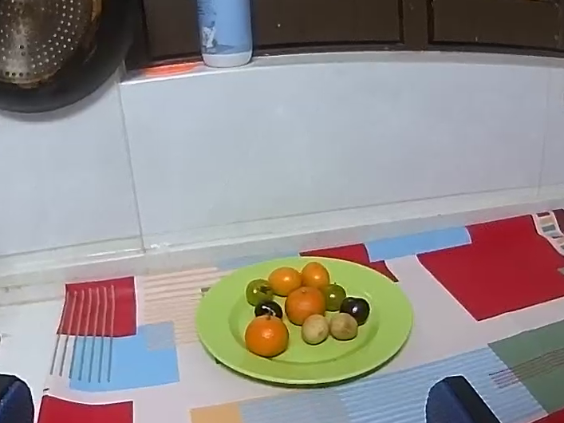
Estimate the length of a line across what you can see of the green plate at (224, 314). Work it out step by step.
Physical size ≈ 21.8 cm
Edge pixels: (196, 314), (411, 328)
Apparent size = sqrt((411 - 196)^2 + (328 - 314)^2) = 215 px
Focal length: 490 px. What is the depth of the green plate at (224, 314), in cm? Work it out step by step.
Distance = focal length * physical size / apparent size = 490 * 21.8 / 215 = 49.7 cm
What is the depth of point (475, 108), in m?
0.58
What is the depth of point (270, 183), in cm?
58.4
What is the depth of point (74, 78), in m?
0.47
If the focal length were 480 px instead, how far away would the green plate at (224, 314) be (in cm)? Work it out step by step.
Distance = focal length * physical size / apparent size = 480 * 21.8 / 215 = 48.7 cm
